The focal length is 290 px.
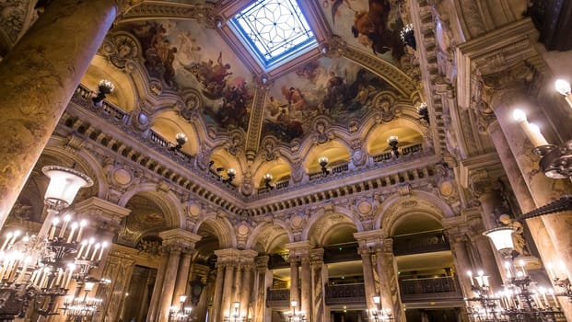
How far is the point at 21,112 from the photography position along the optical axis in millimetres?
2939

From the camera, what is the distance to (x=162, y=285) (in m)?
11.8

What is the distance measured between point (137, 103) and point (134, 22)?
3486 mm

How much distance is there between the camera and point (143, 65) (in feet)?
44.0

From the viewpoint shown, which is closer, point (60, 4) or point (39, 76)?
point (39, 76)

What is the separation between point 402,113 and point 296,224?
777 cm

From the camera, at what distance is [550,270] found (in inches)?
153

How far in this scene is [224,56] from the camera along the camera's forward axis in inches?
601

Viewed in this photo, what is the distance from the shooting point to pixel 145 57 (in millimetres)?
13516

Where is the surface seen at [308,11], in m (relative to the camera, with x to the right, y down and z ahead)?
(1.02, -6.93, 13.27)

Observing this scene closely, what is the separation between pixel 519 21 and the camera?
4207mm

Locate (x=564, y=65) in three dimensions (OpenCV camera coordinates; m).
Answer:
(3.68, -1.26, 3.79)

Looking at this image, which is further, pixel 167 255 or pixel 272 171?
pixel 272 171

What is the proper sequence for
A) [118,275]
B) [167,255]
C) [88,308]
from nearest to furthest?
[88,308], [167,255], [118,275]

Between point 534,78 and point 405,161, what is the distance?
9.17 m

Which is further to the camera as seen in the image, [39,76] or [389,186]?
[389,186]

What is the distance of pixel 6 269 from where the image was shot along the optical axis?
3.65 m

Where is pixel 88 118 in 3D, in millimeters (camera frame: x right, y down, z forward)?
(-7156, -1555, 10406)

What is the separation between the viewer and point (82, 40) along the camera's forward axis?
369 centimetres

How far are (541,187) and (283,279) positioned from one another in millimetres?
18132

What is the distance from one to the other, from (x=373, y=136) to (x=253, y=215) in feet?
26.0

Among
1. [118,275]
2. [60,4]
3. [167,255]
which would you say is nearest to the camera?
[60,4]

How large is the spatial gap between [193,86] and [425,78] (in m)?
11.9
